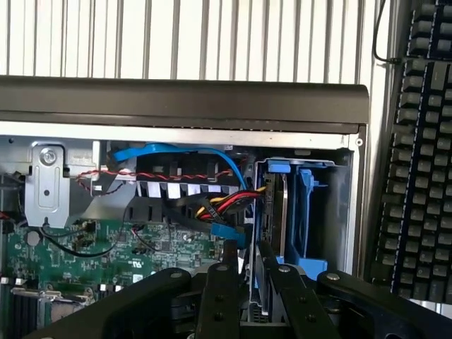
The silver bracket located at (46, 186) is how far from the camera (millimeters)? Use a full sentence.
The silver bracket located at (46, 186) lies at roughly 287 millimeters from the camera.
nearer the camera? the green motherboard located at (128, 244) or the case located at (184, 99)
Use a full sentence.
In the depth comparison of the green motherboard located at (128, 244) and the case located at (184, 99), the closer one is the case.
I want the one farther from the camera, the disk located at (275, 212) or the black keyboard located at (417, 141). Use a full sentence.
Comparing the disk located at (275, 212) with the black keyboard located at (417, 141), the object at greater depth is the black keyboard.
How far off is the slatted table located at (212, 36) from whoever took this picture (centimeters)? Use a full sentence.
Measured from the camera, the slatted table located at (212, 36) is 37.5 centimeters away.
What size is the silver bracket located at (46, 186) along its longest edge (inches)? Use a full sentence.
Judging from the image, the silver bracket located at (46, 186) is about 3.3 inches long.
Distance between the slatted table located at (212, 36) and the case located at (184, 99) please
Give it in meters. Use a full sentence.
As the crow flies, the slatted table located at (212, 36) to the case located at (184, 99) is 0.218 meters.
